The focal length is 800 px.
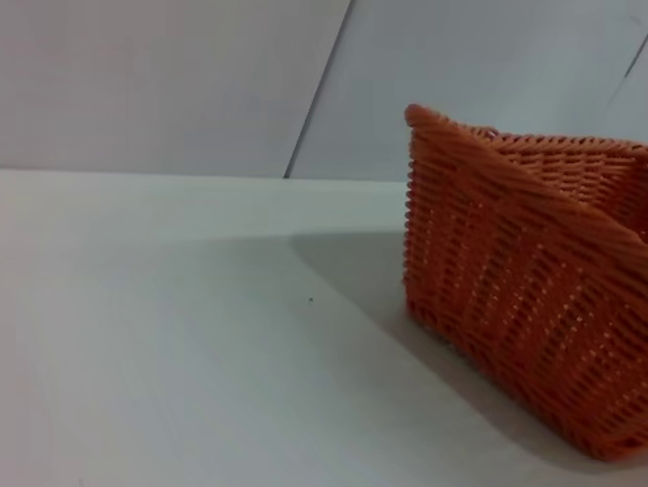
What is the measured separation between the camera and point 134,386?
29.8 cm

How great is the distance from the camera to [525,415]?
38.2 centimetres

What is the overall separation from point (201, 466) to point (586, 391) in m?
0.174

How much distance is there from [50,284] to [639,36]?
0.639 meters

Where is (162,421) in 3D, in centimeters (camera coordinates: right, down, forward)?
(-5.7, 6.4, 28.5)

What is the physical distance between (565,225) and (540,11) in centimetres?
37.5

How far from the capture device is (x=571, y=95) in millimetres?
753

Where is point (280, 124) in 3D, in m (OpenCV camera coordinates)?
(-0.029, -0.079, 0.532)

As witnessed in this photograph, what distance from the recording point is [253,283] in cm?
40.7

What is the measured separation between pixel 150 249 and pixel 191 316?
0.193ft

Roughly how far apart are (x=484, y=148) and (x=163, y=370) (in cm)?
16.8

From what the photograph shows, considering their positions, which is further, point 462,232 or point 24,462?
point 462,232

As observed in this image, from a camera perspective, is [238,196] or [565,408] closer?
[565,408]

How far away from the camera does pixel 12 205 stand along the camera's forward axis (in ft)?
1.282

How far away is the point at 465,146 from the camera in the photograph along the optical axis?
365 mm

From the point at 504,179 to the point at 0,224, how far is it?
227 millimetres

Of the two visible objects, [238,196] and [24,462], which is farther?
[238,196]

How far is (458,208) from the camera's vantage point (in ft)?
1.250

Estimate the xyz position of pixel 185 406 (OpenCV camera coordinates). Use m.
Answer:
(-0.051, 0.061, 0.298)

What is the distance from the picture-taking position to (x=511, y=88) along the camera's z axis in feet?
2.240

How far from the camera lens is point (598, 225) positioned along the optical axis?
0.315 m

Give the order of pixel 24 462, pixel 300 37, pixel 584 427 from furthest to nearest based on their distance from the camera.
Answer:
1. pixel 300 37
2. pixel 584 427
3. pixel 24 462

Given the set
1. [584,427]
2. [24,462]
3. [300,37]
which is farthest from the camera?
[300,37]
